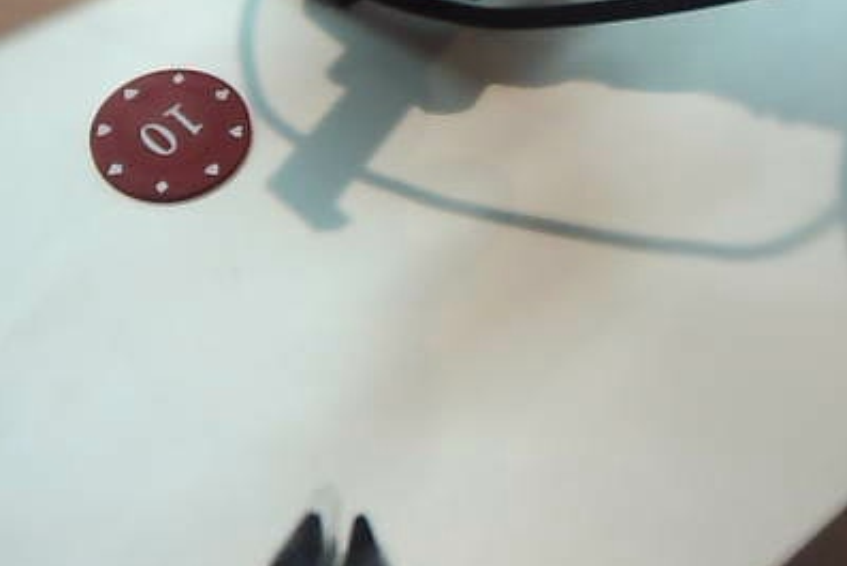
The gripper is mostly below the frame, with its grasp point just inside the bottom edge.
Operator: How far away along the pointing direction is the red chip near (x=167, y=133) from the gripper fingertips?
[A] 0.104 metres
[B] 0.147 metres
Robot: [B] 0.147 metres
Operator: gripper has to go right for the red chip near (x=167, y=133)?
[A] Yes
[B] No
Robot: [B] No
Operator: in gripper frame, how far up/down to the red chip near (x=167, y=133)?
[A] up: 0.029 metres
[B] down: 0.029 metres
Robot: [B] down: 0.029 metres
